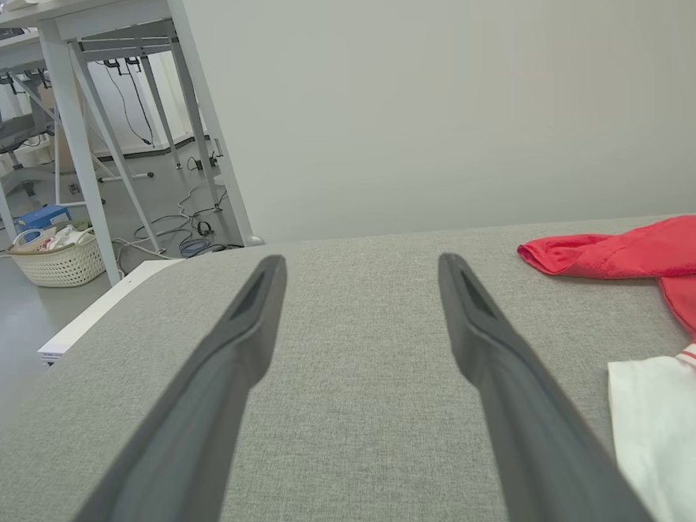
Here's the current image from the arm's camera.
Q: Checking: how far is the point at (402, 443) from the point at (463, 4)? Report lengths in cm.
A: 56.4
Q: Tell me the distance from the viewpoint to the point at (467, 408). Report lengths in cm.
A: 24.6
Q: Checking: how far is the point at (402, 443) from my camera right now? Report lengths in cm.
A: 23.5
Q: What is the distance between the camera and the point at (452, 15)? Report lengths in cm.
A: 52.6
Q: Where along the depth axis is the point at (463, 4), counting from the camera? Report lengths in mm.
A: 516
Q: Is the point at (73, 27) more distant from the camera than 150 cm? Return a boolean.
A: False
